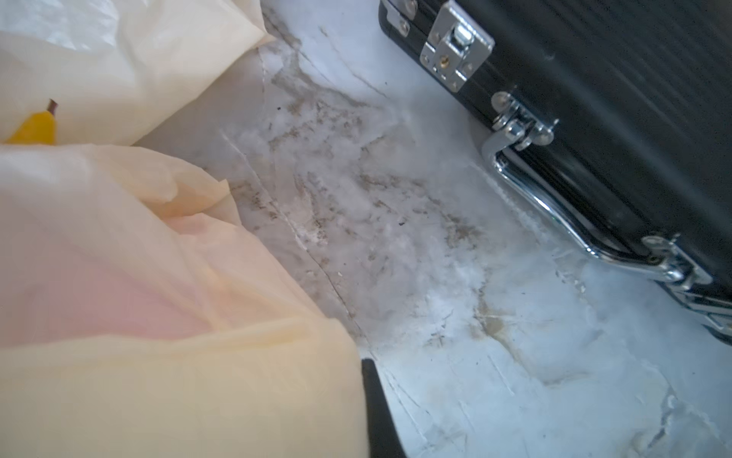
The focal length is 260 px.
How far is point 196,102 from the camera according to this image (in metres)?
0.160

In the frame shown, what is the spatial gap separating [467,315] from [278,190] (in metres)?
0.144

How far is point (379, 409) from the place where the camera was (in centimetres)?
6.9

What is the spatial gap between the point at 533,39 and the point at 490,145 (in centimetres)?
5.1

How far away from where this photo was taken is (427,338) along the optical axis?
167mm

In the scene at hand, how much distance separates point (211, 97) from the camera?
0.160m

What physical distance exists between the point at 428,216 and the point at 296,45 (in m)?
0.130

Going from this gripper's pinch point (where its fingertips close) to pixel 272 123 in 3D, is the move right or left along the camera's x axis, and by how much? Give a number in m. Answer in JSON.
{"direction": "left", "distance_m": 0.056}

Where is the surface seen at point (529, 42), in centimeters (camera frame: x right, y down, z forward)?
(6.7, -6.9, 10.2)

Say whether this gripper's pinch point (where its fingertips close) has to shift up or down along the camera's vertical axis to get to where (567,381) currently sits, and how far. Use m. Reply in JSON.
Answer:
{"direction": "down", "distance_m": 0.045}

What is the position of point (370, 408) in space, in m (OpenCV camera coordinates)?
(0.003, 0.046, 0.070)

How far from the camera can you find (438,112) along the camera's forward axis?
0.163 metres

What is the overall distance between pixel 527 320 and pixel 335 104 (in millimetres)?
180

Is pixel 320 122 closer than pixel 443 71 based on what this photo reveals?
No

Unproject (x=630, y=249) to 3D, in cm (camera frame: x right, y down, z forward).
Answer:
(15.6, 1.2, 14.8)

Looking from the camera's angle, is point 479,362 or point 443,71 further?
point 479,362

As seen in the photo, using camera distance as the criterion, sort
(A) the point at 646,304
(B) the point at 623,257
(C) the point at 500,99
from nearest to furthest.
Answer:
(C) the point at 500,99 → (B) the point at 623,257 → (A) the point at 646,304

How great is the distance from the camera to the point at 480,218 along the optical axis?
166mm

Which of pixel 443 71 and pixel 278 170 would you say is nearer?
pixel 443 71

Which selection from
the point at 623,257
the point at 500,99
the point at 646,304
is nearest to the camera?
the point at 500,99

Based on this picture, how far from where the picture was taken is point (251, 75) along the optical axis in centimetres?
16.0

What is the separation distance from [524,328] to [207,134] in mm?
235

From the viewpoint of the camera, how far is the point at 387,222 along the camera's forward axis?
164 millimetres

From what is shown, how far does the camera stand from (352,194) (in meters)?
0.164

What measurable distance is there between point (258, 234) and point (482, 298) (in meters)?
0.149

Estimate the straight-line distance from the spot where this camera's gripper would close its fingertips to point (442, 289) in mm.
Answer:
89

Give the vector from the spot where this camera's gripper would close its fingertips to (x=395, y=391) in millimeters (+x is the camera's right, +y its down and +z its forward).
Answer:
(22, 49, 72)
